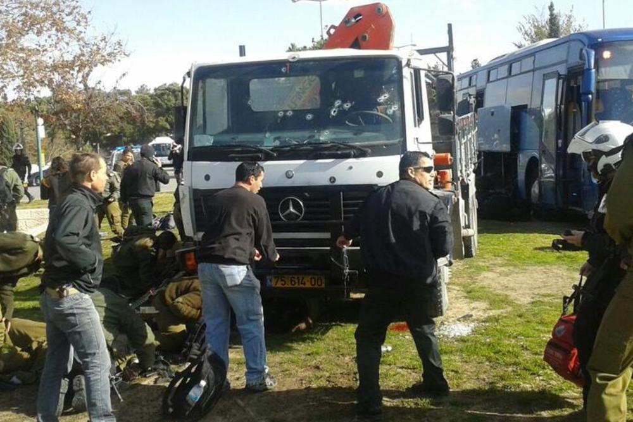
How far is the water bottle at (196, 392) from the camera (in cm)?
535.2
